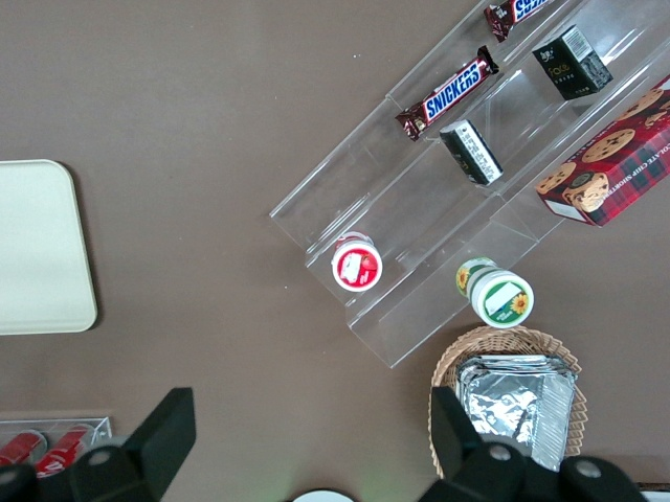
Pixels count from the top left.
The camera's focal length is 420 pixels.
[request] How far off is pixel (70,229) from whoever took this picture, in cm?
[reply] Estimated at 59.4cm.
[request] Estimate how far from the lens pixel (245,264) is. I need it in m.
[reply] Somewhere near 0.612m.
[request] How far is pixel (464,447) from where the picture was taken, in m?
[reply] Close to 0.106m.
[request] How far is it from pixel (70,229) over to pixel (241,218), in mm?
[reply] ~241mm
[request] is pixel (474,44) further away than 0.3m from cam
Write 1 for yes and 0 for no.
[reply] 1
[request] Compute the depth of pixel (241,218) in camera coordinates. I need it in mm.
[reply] Approximately 597mm.
